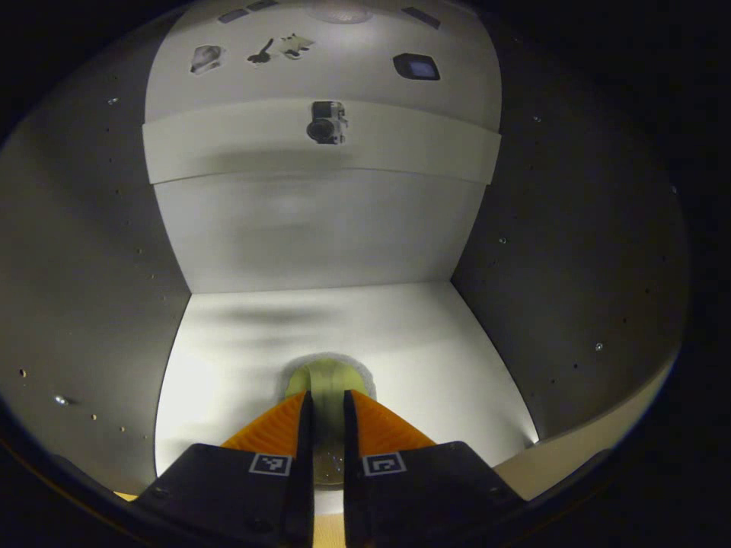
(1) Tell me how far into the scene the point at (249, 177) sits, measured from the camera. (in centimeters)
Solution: 18.7 centimeters
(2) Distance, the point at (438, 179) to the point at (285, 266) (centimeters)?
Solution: 20.3 centimeters
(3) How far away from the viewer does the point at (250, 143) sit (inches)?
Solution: 6.5 inches
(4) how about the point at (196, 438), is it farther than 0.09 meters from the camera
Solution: yep
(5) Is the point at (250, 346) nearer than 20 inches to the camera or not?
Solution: yep
